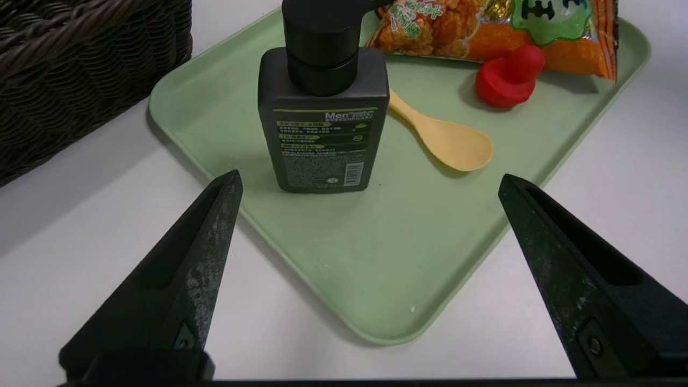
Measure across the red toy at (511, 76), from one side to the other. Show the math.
Physical size ≈ 4.0 cm
Edges: (503, 57), (522, 103)
Size in the image = √((522 - 503)² + (103 - 57)²) = 50 px
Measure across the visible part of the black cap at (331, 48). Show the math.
Physical size ≈ 3.0 cm
Edges: (286, 48), (358, 48)
Size in the image = 358 - 286 = 72 px
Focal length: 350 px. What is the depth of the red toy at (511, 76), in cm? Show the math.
Depth = focal length · physical size / size in the image = 350 · 4.0 / 50 = 28.0 cm
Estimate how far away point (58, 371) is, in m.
0.199
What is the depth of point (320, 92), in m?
0.156
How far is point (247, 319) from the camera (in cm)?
21.5
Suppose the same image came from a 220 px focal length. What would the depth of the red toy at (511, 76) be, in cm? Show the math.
Depth = focal length · physical size / size in the image = 220 · 4.0 / 50 = 17.6 cm
